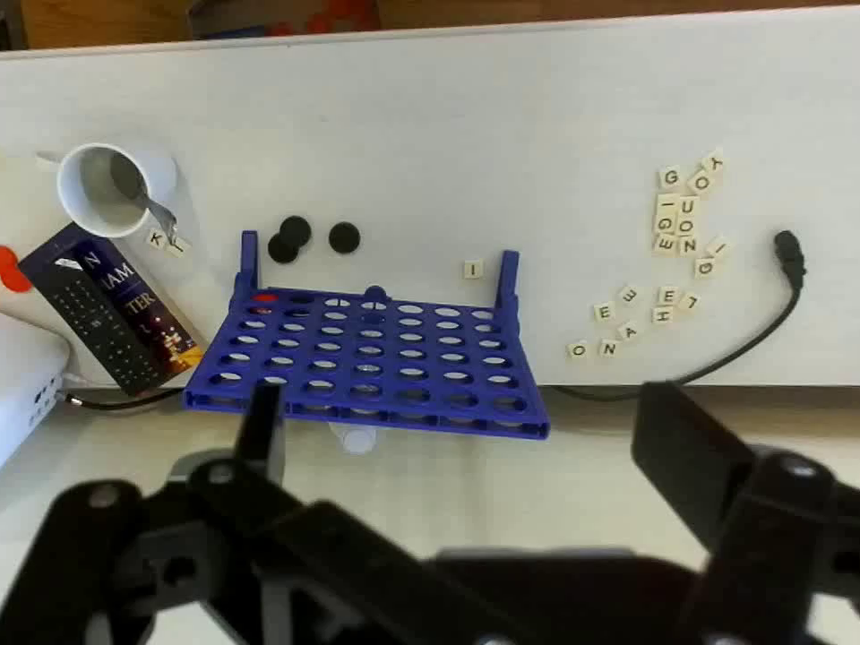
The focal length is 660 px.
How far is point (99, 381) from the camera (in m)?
0.742
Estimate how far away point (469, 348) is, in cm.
55.6
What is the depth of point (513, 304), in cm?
63.7
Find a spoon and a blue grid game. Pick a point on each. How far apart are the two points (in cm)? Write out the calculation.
Spoon: at (149, 203), depth ≈ 55.4 cm
Blue grid game: at (373, 357), depth ≈ 53.0 cm
Gap across the image ≈ 22.8 cm
Depth gap = 55.4 − 53.0 = 2.4 cm
Straight-line distance = √(gap across the image² + depth gap²) = √(22.8² + 2.4²) = 22.9 cm
